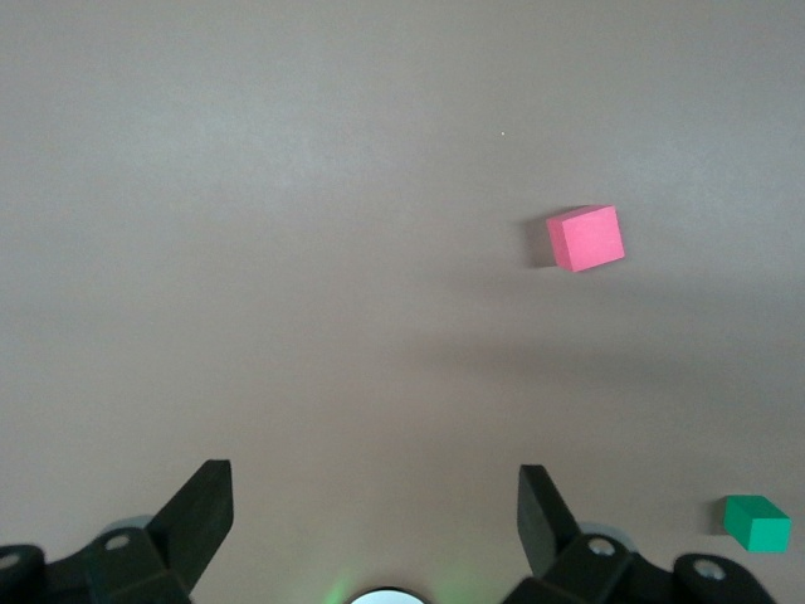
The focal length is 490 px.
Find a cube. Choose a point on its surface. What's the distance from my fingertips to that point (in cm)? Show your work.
Where the fingertips would meet: pixel (375, 491), depth ≈ 16.4 cm
Cube: pixel (585, 233), depth ≈ 53.2 cm
Ahead = object depth - fingertip depth = 53.2 - 16.4 = 36.8 cm
Right of the fingertips ≈ 20.6 cm
Down from the fingertips ≈ -14.3 cm
Distance = √(ahead² + right² + down²) = √(36.8² + 20.6² + (-14.3)²) = 44.5 cm
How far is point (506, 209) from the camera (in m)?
0.584
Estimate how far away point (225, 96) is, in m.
0.557
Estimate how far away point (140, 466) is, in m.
0.655
